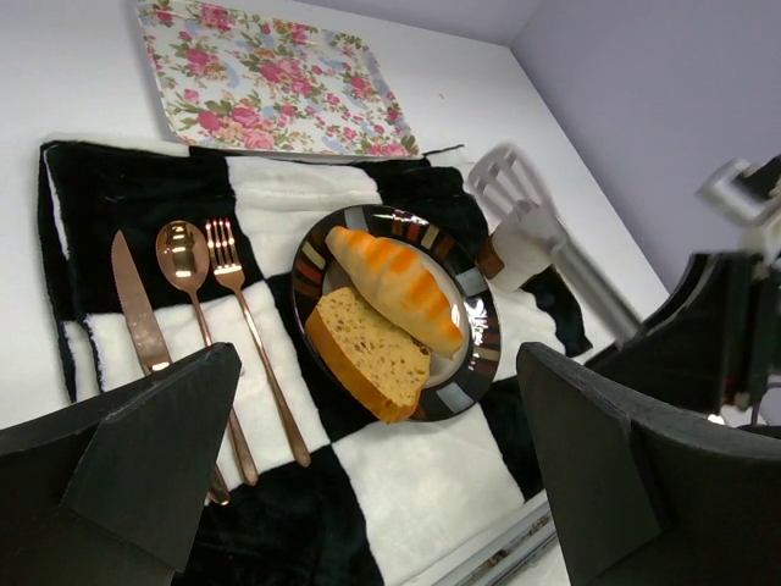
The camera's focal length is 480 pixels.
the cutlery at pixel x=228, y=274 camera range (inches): 15.5
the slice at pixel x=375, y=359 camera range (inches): 14.9
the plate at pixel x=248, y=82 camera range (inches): 20.6
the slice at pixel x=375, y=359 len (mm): 110
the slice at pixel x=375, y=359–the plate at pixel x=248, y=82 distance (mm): 353
